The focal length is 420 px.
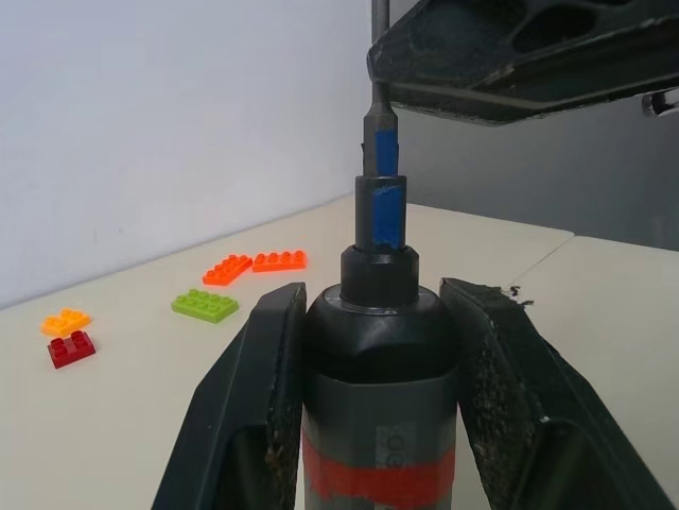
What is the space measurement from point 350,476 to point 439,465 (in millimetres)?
18

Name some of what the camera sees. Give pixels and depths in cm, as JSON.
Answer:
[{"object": "electric screwdriver", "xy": [380, 351], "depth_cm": 7.8}]

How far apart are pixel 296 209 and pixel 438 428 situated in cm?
69.4

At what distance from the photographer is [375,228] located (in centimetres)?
8.3

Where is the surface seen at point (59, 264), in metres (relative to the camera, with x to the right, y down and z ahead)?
(-0.345, 0.008, 0.517)

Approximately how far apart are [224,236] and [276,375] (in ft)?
2.066

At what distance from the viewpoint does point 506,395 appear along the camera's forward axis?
2.56 inches

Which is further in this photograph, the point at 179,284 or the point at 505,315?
the point at 179,284

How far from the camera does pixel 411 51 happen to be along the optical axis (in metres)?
0.072

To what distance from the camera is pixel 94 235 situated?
1.768 ft

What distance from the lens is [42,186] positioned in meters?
0.488

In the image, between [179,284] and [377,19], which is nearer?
[377,19]

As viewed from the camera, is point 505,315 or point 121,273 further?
point 121,273

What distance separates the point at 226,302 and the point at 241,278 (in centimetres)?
8.4

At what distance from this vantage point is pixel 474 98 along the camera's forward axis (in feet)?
0.226

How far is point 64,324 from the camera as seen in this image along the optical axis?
1.343 feet

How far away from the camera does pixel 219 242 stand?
0.641m

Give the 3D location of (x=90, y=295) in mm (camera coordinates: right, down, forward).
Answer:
(-289, 45, 488)
